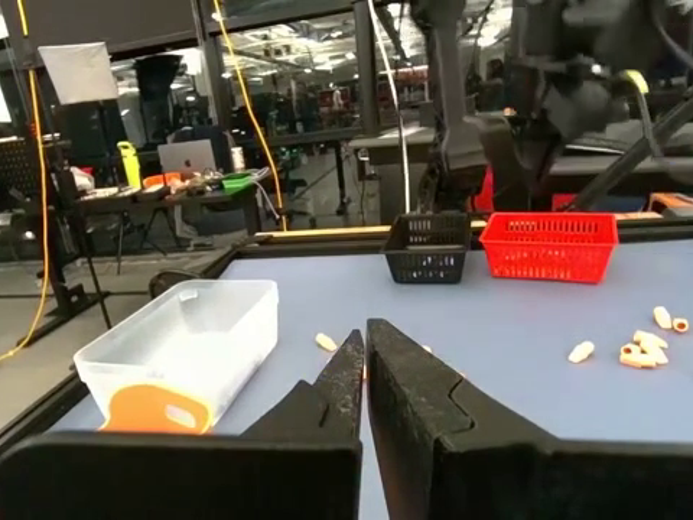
### Which lies at the greater depth: the point at [136, 35] or the point at [510, 328]?
The point at [136, 35]

### Find the distance between the point at [341, 187] and the camera. I need it in m. No need to be exact.
About 3.8 m

### Using depth, how far is the point at [136, 35] from the point at [247, 174]? I need it in m. No need to be exact.
About 1.8 m

